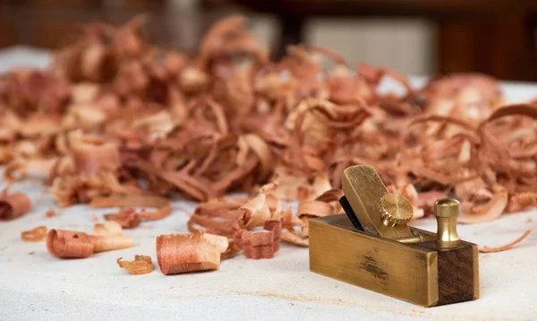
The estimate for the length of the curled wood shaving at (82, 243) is 4 cm.
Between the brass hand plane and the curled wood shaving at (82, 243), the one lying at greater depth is the curled wood shaving.
